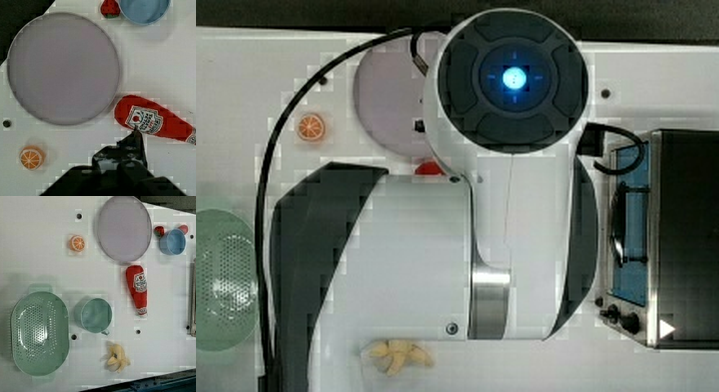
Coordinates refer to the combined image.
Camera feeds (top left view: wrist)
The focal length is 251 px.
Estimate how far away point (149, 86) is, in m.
0.576
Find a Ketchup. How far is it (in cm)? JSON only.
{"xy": [153, 119], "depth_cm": 53.1}
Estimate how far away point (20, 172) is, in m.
0.566
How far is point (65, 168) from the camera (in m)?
0.569
